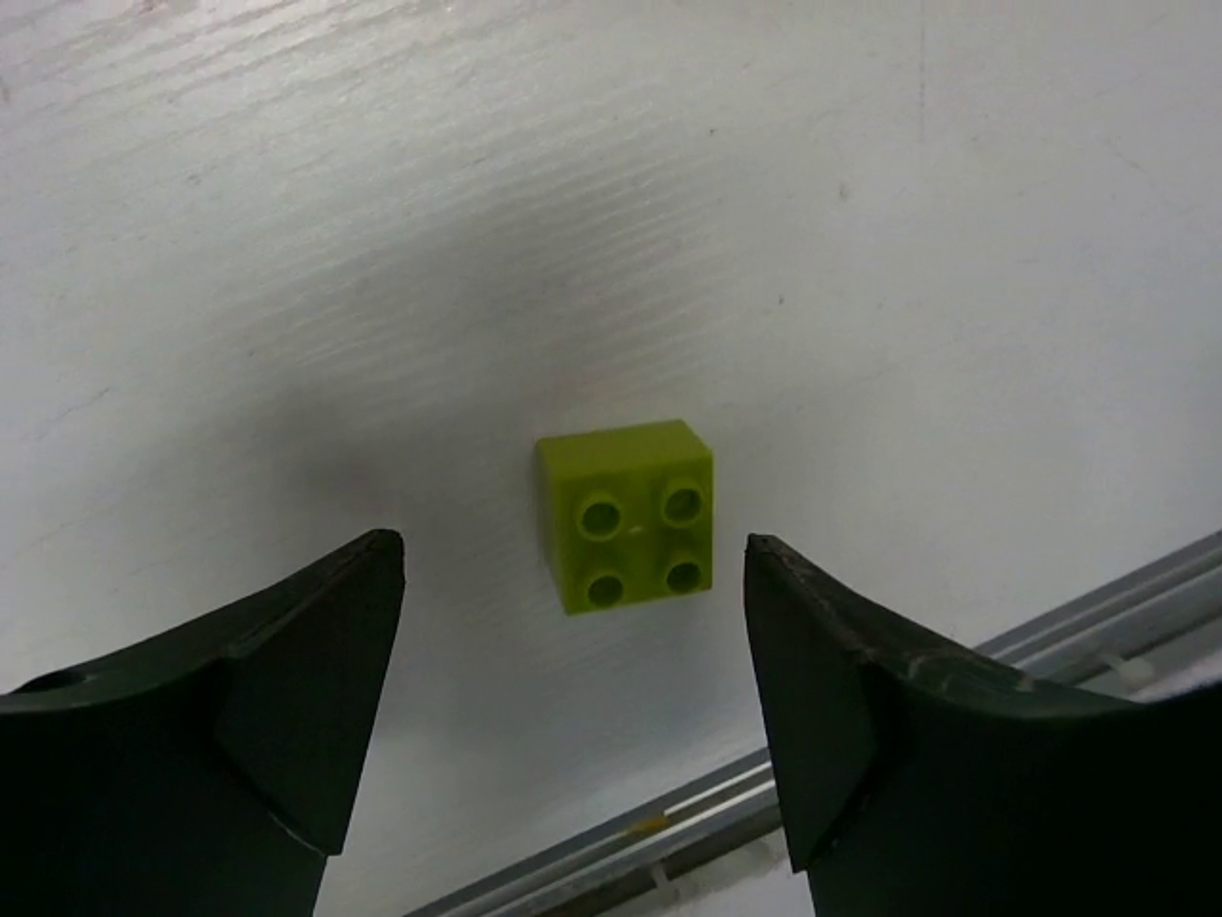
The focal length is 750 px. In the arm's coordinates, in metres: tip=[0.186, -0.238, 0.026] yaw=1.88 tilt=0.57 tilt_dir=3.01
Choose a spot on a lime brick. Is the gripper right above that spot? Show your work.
Lime brick: pixel (625, 495)
Where the gripper would land: (569, 549)
Error right in the image ≈ 0.010 m
Error up in the image ≈ 0.012 m
Image right, in the arm's axes = (cos(yaw), sin(yaw)) = (cos(1.88), sin(1.88)) = (-0.304, 0.953)
Image up, in the arm's axes = (-sin(yaw), cos(yaw)) = (-0.953, -0.304)
Move = error right * image right + error up * image up = 0.010 * (-0.304, 0.953) + 0.012 * (-0.953, -0.304) = (-0.014, 0.006) m
Target = tip + move = (0.186, -0.238) + (-0.014, 0.006) = (0.172, -0.232) m
Length of the move = sqrt((-0.014)^2 + 0.006^2) = 0.015 m
Lined up (within 0.02 m)? 0.015 < 0.02, so yes
